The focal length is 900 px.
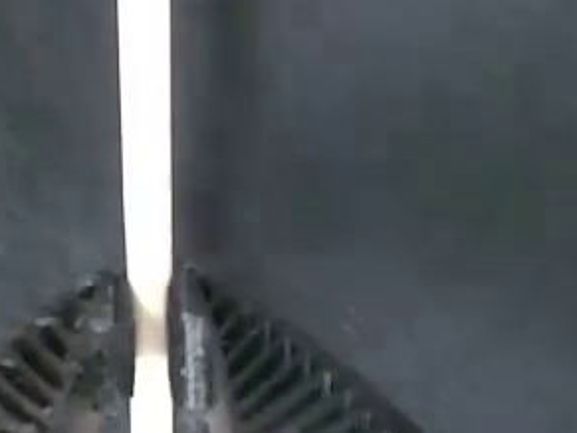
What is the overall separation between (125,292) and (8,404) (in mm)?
29

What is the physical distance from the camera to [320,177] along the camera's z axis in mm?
130

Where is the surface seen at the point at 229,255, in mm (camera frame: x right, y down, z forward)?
(-9, 6, 134)

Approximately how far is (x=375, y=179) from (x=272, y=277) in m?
0.02

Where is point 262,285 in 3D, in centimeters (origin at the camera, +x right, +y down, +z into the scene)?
(-0.4, 1.0, 13.6)

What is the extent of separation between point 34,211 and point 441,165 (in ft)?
0.19

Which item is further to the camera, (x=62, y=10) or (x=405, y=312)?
(x=405, y=312)

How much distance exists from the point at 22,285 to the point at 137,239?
0.073ft

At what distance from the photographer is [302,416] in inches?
3.98

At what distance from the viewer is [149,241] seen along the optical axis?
0.12 meters

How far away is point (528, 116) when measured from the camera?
12.9cm

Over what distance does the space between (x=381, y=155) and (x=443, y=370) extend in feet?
0.12

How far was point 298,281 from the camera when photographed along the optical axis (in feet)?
0.45

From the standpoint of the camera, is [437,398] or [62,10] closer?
[62,10]

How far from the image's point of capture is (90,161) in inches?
4.95

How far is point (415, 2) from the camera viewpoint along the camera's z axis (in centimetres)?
12.1

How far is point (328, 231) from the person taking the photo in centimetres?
13.4

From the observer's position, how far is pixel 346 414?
0.10m

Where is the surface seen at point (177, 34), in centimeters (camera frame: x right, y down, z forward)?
(-1.5, -2.4, 11.9)

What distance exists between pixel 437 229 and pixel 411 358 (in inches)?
0.88
